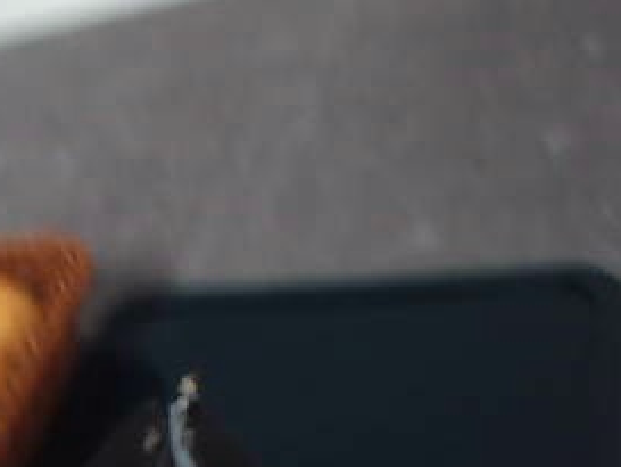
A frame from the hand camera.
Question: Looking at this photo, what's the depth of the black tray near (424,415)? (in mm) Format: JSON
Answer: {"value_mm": 449}

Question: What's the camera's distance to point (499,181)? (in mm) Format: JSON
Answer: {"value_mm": 544}

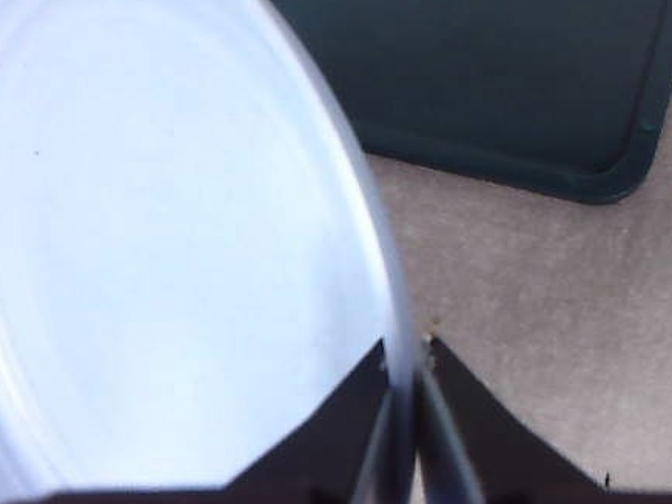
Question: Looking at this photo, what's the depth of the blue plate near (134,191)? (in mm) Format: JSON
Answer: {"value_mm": 179}

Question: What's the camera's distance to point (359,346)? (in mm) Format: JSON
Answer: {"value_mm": 146}

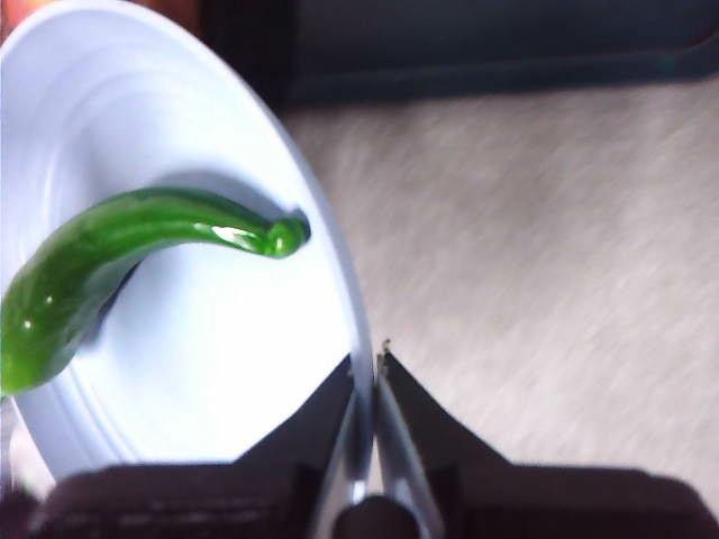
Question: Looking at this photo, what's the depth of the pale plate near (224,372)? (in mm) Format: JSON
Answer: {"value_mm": 177}

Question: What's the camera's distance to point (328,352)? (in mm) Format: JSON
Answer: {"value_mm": 145}

